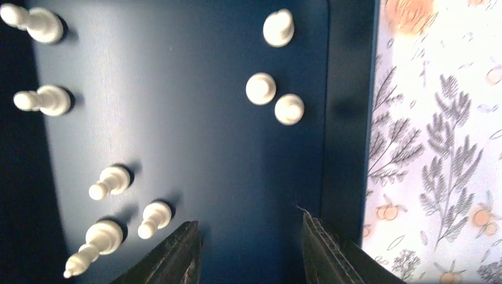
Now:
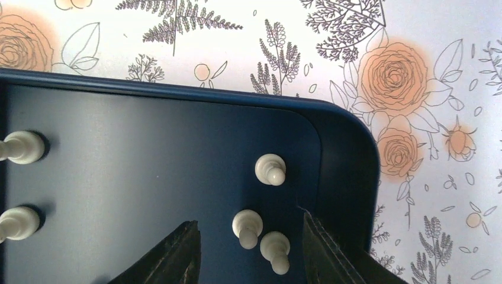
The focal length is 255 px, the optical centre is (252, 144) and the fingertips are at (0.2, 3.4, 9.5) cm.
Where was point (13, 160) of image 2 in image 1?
[35, 34]
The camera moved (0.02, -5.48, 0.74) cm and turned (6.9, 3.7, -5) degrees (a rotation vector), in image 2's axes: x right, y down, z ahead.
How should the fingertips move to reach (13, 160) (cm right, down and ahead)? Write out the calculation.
Match in image 1: (35, 34)
Lens distortion: small
With the camera's turn undone = (35, 34) rotated by (-6.9, -3.7, 5) degrees = (26, 45)
Parallax in y = 45 - 160 = -115 px
Pixels from centre = 45 - 144 = -99 px
Depth = (focal length * move down - pixels from centre * move ahead) / parallax = (255 * (-5.48) - (-99) * 0.74) / (-115) = (-1397.4 - (-73.26)) / (-115) = -1324.14 / (-115) = 11.5 cm
Right of the camera = (x - centre x) * depth / focal length = (13 - 252) * 11.5 / 255 = -10.8 cm
Down from the camera = (y - centre y) * depth / focal length = (160 - 144) * 11.5 / 255 = 0.7 cm
From the fingertips = (right, down, depth) - fingertips = (-10.8, 0.7, 11.5) - (0.2, 3.4, 9.5) = (-11.0, -2.7, 2.0) cm
Between the fingers? no
